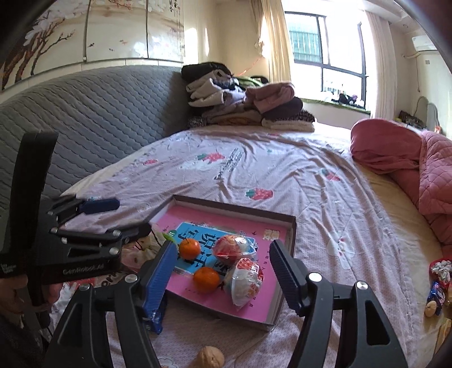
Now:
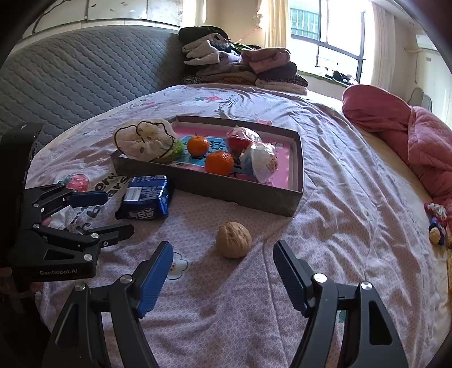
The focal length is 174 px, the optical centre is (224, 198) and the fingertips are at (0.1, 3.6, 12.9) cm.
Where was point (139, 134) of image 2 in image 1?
[136, 245]
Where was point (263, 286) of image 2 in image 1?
out of view
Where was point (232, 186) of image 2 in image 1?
[214, 313]
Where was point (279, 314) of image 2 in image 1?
out of view
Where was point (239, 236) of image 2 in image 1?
[212, 361]
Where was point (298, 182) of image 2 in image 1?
[278, 307]
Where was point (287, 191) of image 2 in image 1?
[260, 323]
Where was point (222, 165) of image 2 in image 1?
[206, 287]
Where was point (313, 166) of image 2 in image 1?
[306, 262]
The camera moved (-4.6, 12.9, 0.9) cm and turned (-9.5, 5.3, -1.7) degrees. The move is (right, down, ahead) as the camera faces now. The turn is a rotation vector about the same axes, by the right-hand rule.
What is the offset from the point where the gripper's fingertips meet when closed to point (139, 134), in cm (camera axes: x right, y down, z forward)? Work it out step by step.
Match in image 1: (136, 245)
Lens distortion: too large to triangulate
Estimated depth ~ 25.2 cm
Right of the camera ~ -14.2 cm
Down from the camera ~ -10.7 cm
From the fingertips = (right, down, depth) - fingertips = (-14.2, -10.7, 25.2) - (0.1, 3.6, 12.9) = (-14.3, -14.3, 12.3) cm
If I closed now, would that point be between the fingertips? no
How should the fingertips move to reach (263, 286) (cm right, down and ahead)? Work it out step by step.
Match in image 1: out of view, so can't triangulate
Estimated depth ~ 13.7 cm
Right of the camera ~ 3.5 cm
Down from the camera ~ 7.7 cm
From the fingertips = (right, down, depth) - fingertips = (3.5, 7.7, 13.7) - (0.1, 3.6, 12.9) = (3.4, 4.1, 0.8) cm
If I closed now, would that point be between the fingertips? no
